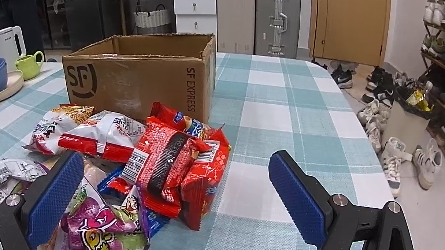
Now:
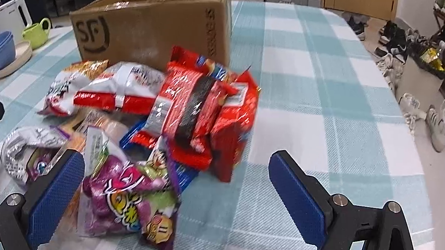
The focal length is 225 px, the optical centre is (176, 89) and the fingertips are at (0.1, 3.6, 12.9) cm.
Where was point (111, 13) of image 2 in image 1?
[100, 63]
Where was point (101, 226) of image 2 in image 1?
out of view
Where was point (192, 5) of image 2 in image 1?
[175, 63]
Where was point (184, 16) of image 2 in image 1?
[166, 72]
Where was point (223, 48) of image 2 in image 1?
[202, 104]
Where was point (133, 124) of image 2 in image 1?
[111, 170]
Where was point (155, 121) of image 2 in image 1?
[131, 170]
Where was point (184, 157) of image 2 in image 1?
[155, 205]
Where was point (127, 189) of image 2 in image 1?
[100, 229]
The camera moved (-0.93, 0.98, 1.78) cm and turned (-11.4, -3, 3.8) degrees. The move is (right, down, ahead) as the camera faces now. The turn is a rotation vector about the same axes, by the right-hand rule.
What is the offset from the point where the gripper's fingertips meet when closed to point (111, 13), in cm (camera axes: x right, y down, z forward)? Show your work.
In image 1: (100, 63)
Lens distortion: small
With the camera's turn undone = (100, 63) rotated by (11.4, 3, -3.8) degrees = (107, 22)
Shift in y = 22 − 13 = 9 px, too small to triangulate
Depth ≈ 27.6 cm
Right of the camera ≈ -8.6 cm
Down from the camera ≈ -10.0 cm
From the fingertips = (right, down, depth) − fingertips = (-8.6, -10.0, 27.6) − (0.1, 3.6, 12.9) = (-8.7, -13.6, 14.7) cm
Between the fingers? no
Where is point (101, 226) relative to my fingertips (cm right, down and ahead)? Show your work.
In image 1: out of view, so can't triangulate
Depth ≈ 14.2 cm
Right of the camera ≈ -5.7 cm
Down from the camera ≈ 10.5 cm
From the fingertips = (right, down, depth) − fingertips = (-5.7, 10.5, 14.2) − (0.1, 3.6, 12.9) = (-5.8, 6.9, 1.3) cm
Between the fingers? no
